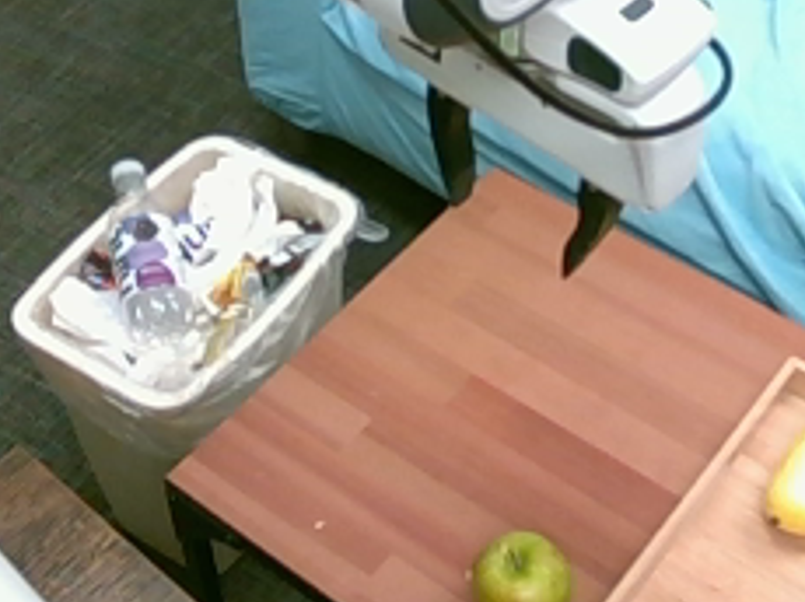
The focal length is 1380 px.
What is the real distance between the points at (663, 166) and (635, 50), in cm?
6.6
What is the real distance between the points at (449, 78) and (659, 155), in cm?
14.5
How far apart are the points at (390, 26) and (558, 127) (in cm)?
12.3
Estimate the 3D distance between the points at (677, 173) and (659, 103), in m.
0.05
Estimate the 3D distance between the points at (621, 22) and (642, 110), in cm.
4.3
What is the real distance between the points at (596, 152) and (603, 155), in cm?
0.5
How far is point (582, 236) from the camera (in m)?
0.78
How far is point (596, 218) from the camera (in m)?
0.77
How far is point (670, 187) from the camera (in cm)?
70.2
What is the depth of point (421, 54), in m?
0.78
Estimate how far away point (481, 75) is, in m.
0.75
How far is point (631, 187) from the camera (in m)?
0.71
